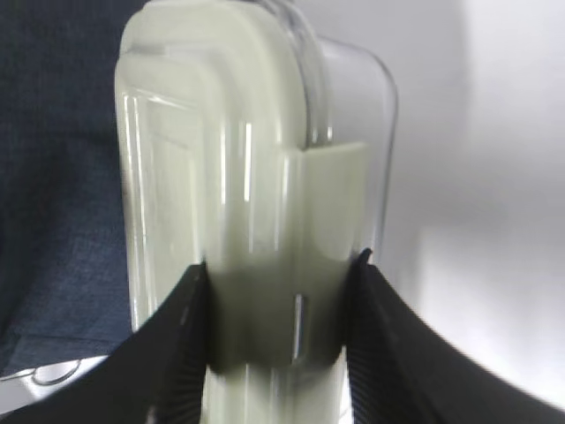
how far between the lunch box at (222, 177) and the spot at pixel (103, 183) approx. 13 centimetres
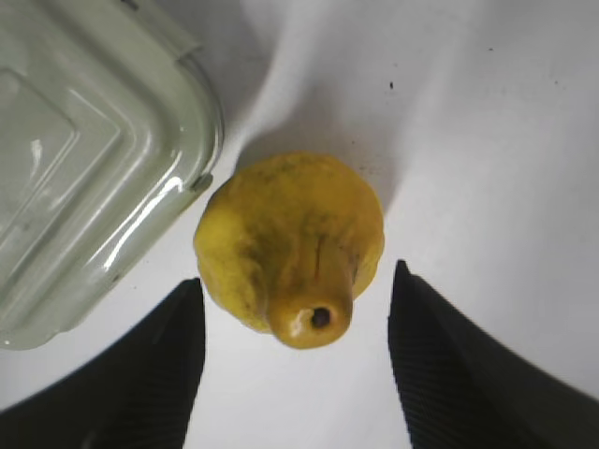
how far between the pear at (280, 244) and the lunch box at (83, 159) approx. 7 centimetres
